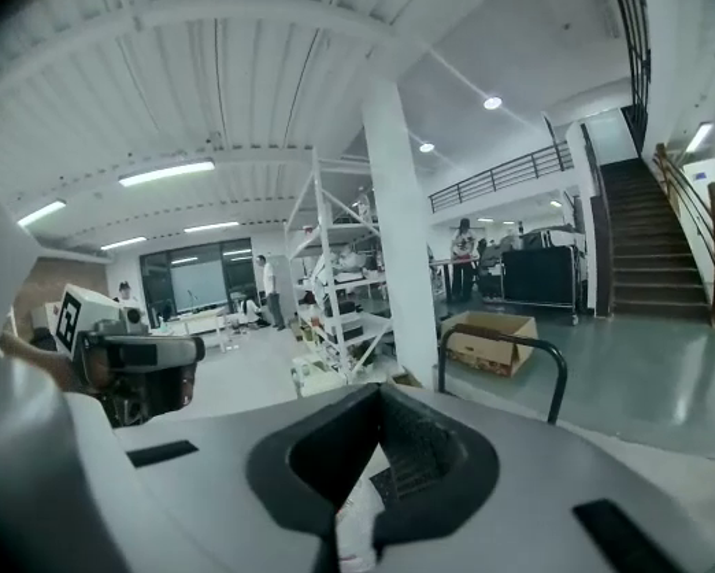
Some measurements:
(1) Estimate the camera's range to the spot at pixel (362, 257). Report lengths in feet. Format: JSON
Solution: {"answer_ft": 5.3}
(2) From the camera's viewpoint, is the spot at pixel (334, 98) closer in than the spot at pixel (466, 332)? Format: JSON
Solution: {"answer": false}
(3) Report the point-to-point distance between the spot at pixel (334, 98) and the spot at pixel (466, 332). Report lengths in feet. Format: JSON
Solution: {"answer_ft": 7.9}
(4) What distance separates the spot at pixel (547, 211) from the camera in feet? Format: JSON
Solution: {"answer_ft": 15.9}
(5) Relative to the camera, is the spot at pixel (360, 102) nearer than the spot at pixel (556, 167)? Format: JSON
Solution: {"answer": true}
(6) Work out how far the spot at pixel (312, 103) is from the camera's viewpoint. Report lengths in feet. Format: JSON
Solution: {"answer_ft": 5.7}
